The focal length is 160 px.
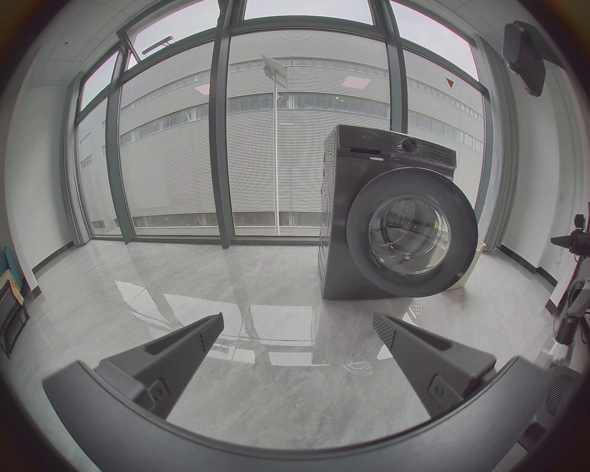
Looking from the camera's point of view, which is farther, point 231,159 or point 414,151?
point 231,159

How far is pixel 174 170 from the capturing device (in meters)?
1.24

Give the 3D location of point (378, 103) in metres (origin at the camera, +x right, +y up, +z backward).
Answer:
(0.701, 1.113, -1.000)

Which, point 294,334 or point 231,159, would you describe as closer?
point 294,334

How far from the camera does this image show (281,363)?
20.26 inches

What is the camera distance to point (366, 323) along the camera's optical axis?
676 millimetres

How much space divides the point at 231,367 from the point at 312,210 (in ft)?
4.09

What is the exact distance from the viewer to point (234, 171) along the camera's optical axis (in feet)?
4.17

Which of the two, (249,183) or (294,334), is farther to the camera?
(249,183)

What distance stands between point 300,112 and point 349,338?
1.52 metres

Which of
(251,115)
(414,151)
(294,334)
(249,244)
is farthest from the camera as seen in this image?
(249,244)

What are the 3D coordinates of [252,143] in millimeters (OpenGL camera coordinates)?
(-348, 754, -1178)

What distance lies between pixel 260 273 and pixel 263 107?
129.0cm

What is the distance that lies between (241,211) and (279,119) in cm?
85.2

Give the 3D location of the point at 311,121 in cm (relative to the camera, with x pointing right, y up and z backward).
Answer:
(13.0, 90.7, -109.7)

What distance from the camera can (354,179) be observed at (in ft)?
1.85

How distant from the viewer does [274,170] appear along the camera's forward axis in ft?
4.16

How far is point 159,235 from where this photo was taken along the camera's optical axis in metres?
1.50

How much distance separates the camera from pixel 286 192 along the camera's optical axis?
4.404 feet

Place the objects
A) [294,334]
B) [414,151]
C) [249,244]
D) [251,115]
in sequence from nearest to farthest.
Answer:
[414,151] → [294,334] → [251,115] → [249,244]

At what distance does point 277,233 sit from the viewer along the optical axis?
4.926 ft

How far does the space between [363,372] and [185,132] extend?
202.1 cm

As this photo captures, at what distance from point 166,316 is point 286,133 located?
148.9 cm
